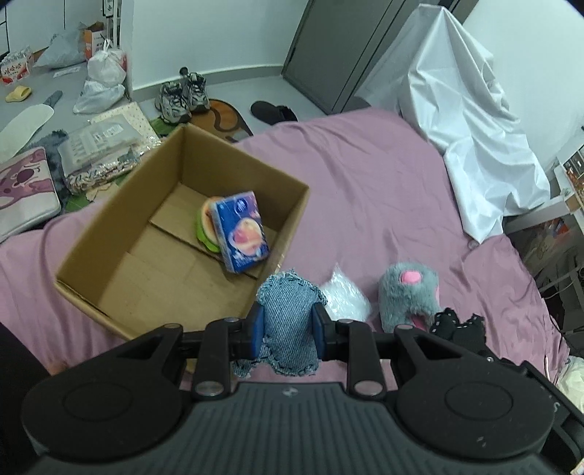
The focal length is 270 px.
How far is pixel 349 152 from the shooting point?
445mm

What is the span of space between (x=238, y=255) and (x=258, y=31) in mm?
1329

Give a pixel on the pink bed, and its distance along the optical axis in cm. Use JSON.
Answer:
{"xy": [365, 190], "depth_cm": 40.9}

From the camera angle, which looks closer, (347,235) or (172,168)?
(172,168)

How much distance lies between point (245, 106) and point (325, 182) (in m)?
0.980

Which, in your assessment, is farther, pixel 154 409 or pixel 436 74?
pixel 436 74

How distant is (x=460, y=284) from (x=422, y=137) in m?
0.375

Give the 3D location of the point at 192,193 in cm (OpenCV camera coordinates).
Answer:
(-11.6, -6.1, 30.7)

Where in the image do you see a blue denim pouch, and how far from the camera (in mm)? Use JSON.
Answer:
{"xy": [288, 314], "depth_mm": 140}

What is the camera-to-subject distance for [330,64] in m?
1.146

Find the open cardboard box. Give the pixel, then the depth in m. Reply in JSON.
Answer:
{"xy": [120, 204], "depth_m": 0.199}

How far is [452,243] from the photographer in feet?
1.363

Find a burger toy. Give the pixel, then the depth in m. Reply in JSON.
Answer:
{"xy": [204, 228], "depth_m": 0.262}

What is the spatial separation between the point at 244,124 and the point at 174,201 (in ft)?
2.957

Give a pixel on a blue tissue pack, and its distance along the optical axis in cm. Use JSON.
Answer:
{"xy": [241, 232], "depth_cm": 25.6}

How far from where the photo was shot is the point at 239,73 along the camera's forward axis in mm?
1211

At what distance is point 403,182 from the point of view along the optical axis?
0.450 m

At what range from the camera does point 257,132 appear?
1.065m

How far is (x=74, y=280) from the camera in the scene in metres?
0.163

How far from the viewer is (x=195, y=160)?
0.273 m

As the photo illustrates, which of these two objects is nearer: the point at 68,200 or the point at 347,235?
the point at 347,235

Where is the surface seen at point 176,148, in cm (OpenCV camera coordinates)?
(-11.7, -9.8, 25.1)

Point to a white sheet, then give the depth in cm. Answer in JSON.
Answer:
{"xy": [471, 109], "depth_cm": 58.5}
